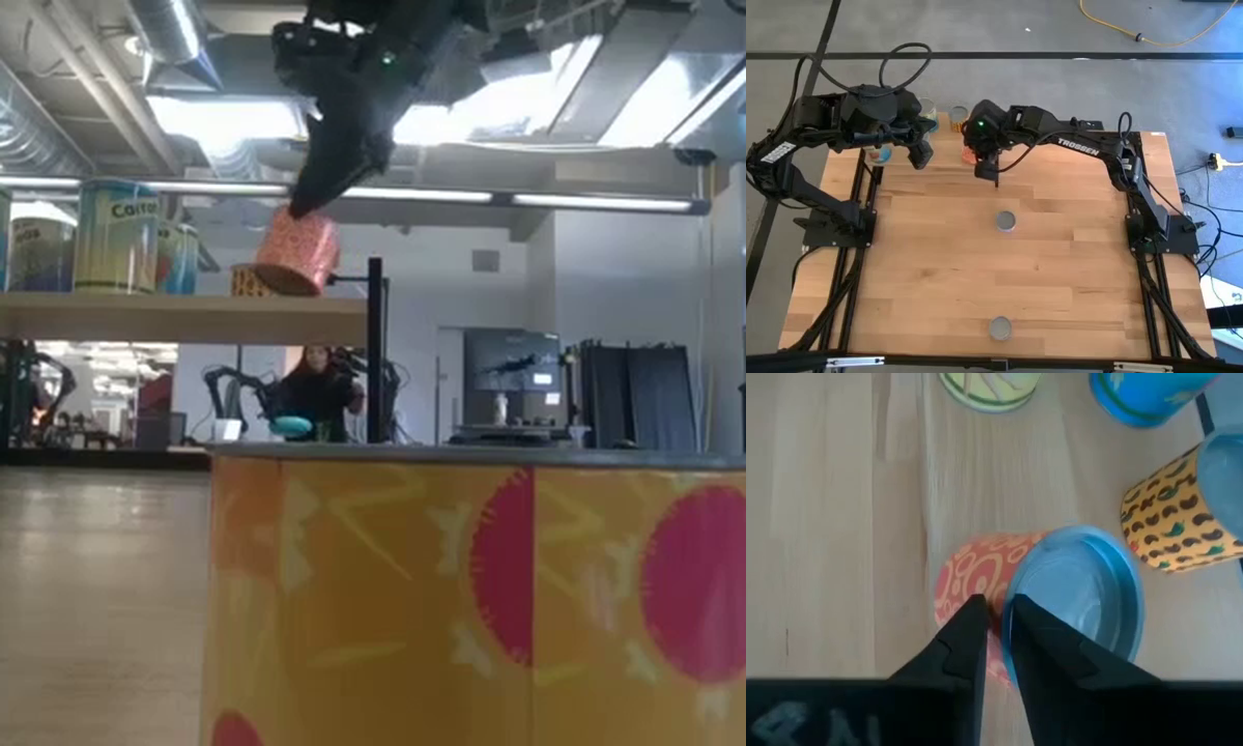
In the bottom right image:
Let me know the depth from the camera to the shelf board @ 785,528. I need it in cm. 29.4 cm.
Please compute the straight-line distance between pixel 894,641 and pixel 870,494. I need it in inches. 5.8 in.
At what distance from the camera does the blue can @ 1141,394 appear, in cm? 21.4 cm.
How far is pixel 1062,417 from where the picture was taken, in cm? 22.1 cm.
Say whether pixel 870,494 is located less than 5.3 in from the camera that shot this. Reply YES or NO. NO.
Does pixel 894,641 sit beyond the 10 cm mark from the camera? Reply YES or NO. YES.
